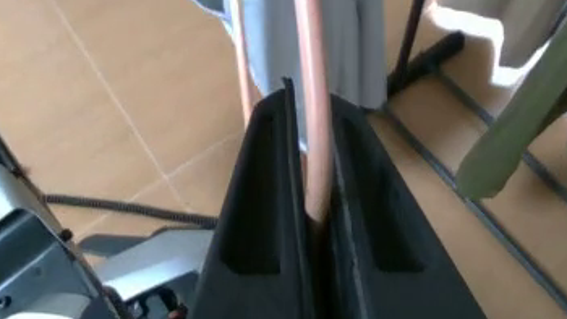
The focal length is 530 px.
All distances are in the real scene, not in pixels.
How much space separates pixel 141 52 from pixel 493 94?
81.7 cm

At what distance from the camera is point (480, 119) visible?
1.110 metres

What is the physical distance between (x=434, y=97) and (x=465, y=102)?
2.49 inches

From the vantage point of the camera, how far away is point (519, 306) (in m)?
0.967

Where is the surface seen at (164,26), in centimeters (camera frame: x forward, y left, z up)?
(129.4, 29.9, 33.3)

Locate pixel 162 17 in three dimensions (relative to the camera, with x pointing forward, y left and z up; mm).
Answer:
(1306, 306, 362)

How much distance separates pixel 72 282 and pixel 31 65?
1.047 meters

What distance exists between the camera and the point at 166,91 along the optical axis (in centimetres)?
122.3

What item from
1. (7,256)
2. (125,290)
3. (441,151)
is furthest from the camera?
(441,151)

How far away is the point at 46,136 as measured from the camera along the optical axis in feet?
3.936

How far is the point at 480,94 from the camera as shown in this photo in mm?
1126

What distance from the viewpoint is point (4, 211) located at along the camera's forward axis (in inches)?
15.66

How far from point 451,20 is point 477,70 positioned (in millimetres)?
143

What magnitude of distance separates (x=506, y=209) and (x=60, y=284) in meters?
0.868

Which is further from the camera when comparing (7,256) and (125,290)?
(125,290)

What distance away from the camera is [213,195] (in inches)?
43.83

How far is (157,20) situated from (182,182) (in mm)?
446

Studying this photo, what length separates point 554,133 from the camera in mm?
1077

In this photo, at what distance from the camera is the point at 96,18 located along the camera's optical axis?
4.340 feet

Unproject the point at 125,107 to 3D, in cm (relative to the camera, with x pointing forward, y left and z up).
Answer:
(121.3, 36.9, 12.2)

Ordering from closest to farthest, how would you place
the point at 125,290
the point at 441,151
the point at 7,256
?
the point at 7,256 → the point at 125,290 → the point at 441,151
